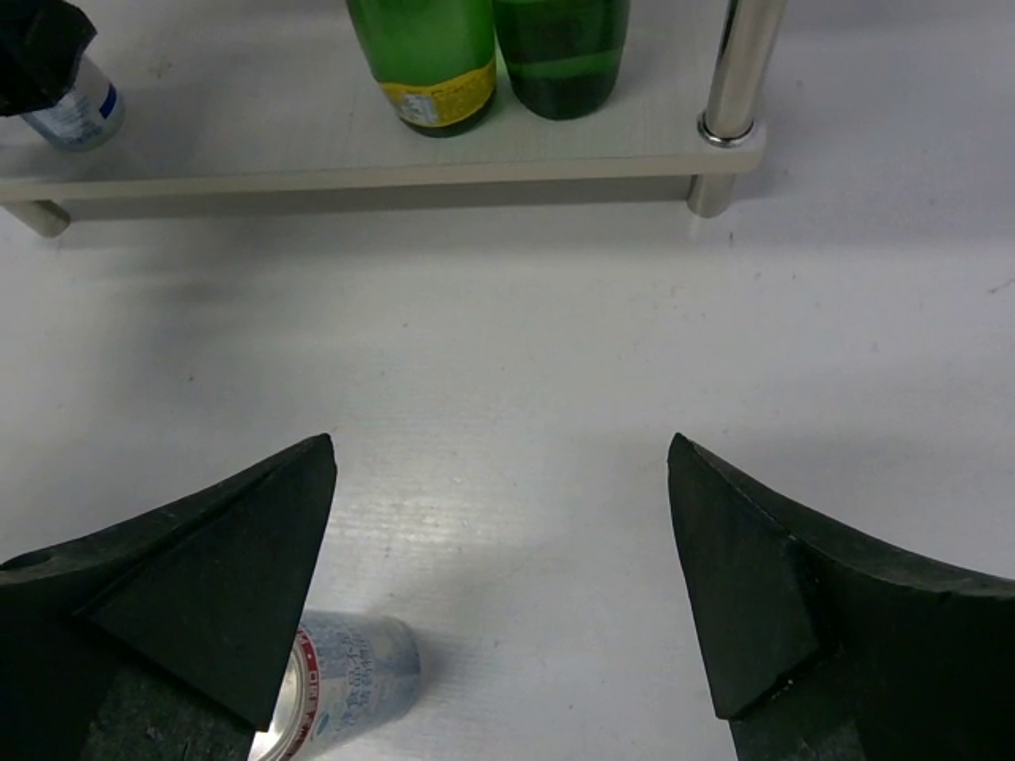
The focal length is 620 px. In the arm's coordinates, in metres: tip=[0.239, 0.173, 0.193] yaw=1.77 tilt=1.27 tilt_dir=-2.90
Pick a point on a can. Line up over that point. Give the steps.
Can: pixel (86, 118)
Going straight down, the gripper lands at: (565, 549)
Offset right in the picture ≈ -0.269 m
Offset up in the picture ≈ 0.238 m
Picture right, in the arm's axes = (cos(yaw), sin(yaw)) = (cos(1.77), sin(1.77)) = (-0.198, 0.980)
Picture up, in the arm's axes = (-sin(yaw), cos(yaw)) = (-0.980, -0.198)
Move = offset right * picture right + offset up * picture up = -0.269 * (-0.198, 0.980) + 0.238 * (-0.980, -0.198) = (-0.180, -0.311) m
Target = tip + move = (0.239, 0.173) + (-0.180, -0.311) = (0.059, -0.138) m
Distance to move = sqrt((-0.180)^2 + (-0.311)^2) = 0.359 m
Lined up to begin with (within 0.02 m)? 0.359 >= 0.02, so no
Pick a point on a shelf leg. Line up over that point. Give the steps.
Shelf leg: pixel (40, 214)
Going straight down, the gripper lands at: (565, 549)
Offset right in the picture ≈ -0.352 m
Offset up in the picture ≈ 0.221 m
Picture right, in the arm's axes = (cos(yaw), sin(yaw)) = (cos(1.77), sin(1.77)) = (-0.198, 0.980)
Picture up, in the arm's axes = (-sin(yaw), cos(yaw)) = (-0.980, -0.198)
Move = offset right * picture right + offset up * picture up = -0.352 * (-0.198, 0.980) + 0.221 * (-0.980, -0.198) = (-0.147, -0.389) m
Target = tip + move = (0.239, 0.173) + (-0.147, -0.389) = (0.092, -0.216) m
Distance to move = sqrt((-0.147)^2 + (-0.389)^2) = 0.416 m
Lined up to begin with (within 0.02 m)? 0.416 >= 0.02, so no
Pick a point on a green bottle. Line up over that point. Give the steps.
Green bottle: pixel (428, 48)
Going straight down, the gripper lands at: (565, 549)
Offset right in the picture ≈ -0.049 m
Offset up in the picture ≈ 0.216 m
Picture right, in the arm's axes = (cos(yaw), sin(yaw)) = (cos(1.77), sin(1.77)) = (-0.198, 0.980)
Picture up, in the arm's axes = (-sin(yaw), cos(yaw)) = (-0.980, -0.198)
Move = offset right * picture right + offset up * picture up = -0.049 * (-0.198, 0.980) + 0.216 * (-0.980, -0.198) = (-0.202, -0.091) m
Target = tip + move = (0.239, 0.173) + (-0.202, -0.091) = (0.037, 0.082) m
Distance to move = sqrt((-0.202)^2 + (-0.091)^2) = 0.222 m
Lined up to begin with (within 0.02 m)? 0.222 >= 0.02, so no
